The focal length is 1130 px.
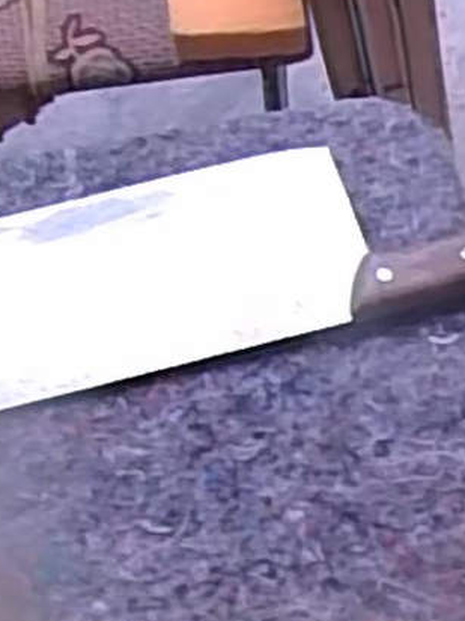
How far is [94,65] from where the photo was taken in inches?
35.72

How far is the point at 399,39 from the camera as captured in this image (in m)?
0.985

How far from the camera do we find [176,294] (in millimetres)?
552

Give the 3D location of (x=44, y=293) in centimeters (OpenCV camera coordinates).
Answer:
(-9.2, -0.8, 55.8)

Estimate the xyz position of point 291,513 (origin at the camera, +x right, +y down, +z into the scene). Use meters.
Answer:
(0.026, 0.089, 0.496)

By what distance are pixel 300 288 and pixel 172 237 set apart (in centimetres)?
7.3

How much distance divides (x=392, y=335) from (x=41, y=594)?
0.655ft

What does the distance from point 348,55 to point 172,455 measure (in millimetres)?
589

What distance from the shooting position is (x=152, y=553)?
0.490m

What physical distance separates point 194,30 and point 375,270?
1.279 ft

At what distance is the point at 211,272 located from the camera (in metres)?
0.558

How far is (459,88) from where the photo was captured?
1.398m

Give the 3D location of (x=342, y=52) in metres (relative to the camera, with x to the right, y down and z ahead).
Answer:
(0.097, -0.226, 1.008)

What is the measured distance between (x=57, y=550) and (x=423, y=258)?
0.215 meters

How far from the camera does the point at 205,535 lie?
1.616 feet

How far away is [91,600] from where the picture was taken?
0.480 m

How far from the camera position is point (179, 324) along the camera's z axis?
541 millimetres
